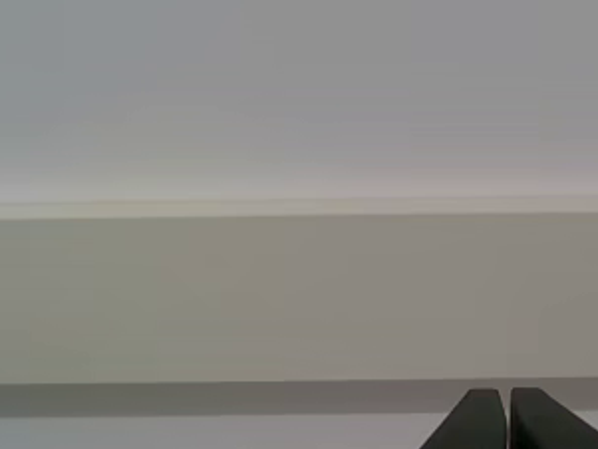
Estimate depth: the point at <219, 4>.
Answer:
Its depth is about 47.5 centimetres.
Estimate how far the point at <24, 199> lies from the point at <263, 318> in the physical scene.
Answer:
Around 16.8 centimetres, point to point.
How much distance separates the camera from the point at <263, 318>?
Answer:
The camera is 51.4 centimetres from the point at <263, 318>.
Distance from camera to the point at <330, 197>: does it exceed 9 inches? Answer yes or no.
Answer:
Yes
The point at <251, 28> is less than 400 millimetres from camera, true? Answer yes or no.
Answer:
No
